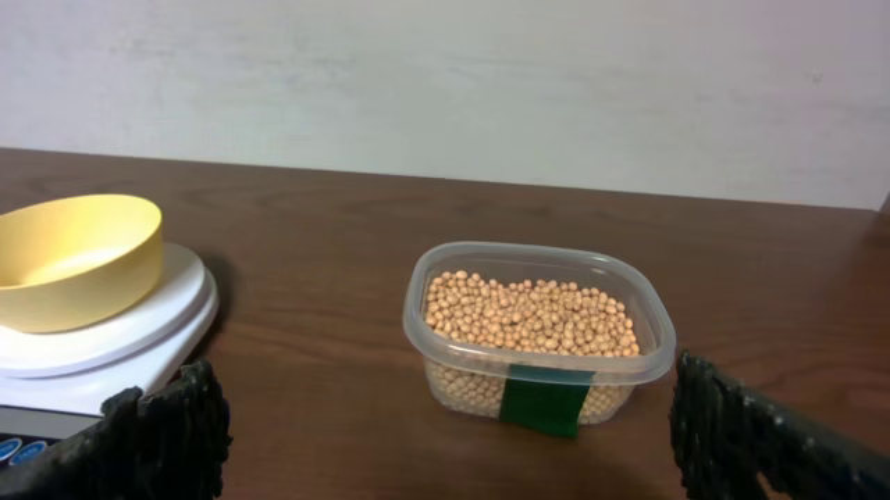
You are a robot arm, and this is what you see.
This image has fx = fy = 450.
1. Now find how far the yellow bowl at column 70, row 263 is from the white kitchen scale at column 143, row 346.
about 111 millimetres
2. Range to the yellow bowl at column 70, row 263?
about 338 millimetres
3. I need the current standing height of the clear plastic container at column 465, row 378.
about 72 millimetres
